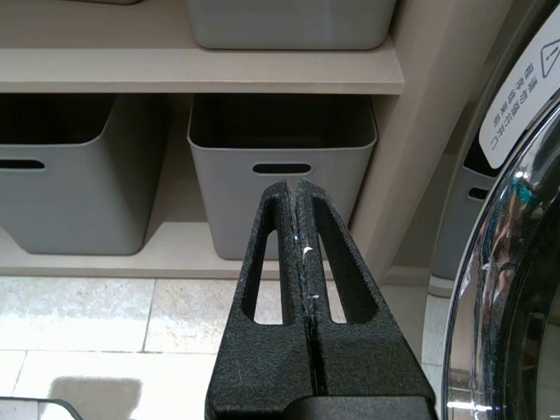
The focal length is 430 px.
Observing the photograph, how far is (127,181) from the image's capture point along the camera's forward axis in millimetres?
694

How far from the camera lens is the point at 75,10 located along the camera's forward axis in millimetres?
561

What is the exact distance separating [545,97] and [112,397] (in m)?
0.71

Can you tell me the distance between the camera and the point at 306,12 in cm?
46.2

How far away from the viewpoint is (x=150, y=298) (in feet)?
2.61

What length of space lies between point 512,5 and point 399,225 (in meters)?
0.30

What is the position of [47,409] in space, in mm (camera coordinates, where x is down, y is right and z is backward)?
(214, -250, -444)

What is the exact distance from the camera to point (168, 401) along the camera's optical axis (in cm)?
68.2

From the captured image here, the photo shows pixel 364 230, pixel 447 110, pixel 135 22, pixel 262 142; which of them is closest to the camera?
pixel 447 110

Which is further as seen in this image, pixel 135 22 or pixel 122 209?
pixel 122 209

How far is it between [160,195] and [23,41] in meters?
0.43

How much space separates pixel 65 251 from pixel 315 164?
0.51 meters

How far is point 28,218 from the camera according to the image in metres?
0.69

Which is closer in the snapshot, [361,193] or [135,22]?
[135,22]

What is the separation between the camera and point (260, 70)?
1.601 feet

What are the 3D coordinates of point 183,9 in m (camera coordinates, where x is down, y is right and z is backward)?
(-0.272, -0.131, -0.570)

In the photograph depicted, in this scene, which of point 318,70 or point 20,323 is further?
point 20,323

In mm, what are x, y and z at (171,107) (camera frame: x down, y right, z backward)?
(-245, -261, -1007)

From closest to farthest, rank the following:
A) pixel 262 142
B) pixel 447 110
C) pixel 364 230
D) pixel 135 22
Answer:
pixel 447 110 → pixel 135 22 → pixel 364 230 → pixel 262 142

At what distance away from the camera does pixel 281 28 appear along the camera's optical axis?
0.48 meters

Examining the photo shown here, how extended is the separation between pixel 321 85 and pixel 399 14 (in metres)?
0.12

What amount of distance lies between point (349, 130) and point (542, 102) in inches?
19.06

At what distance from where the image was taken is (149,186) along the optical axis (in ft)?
2.71
